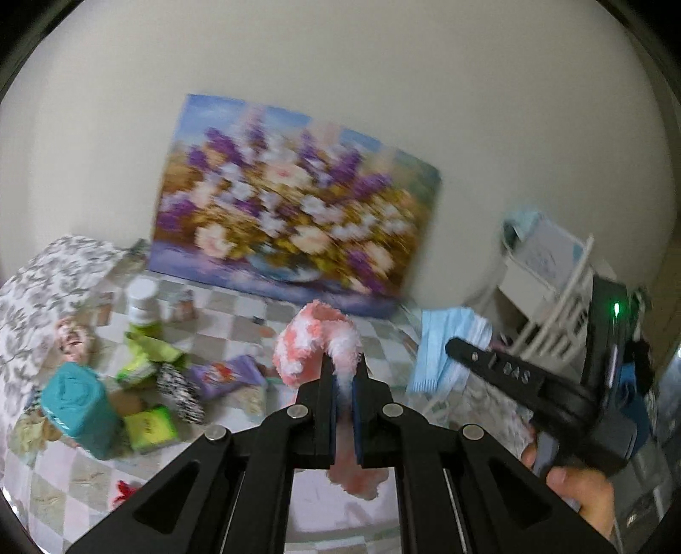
From the camera, how far is point 408,103 (cm)? A rough figure will do. Format: JSON
Answer: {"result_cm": 46}
Do you think point 368,291 or point 328,99 is closer to the camera? Format: JSON
Answer: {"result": "point 328,99"}
Depth estimate for point 481,258, please. (in cm) A rough figure will do. Format: JSON
Answer: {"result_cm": 71}
between point 322,414 and point 145,265 which is further from camera
Format: JSON
Answer: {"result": "point 145,265"}
the depth at point 383,182 (cm)? A rough figure will do. Format: JSON
Answer: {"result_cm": 52}
Please give distance of point 408,103 from point 328,99. (in cm) A rough figure will do. Format: JSON
Answer: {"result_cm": 18}
Find the real distance, not the image one, between point 322,414 and point 145,265. (in cm) A rough figure will do. Format: JSON
Answer: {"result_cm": 60}
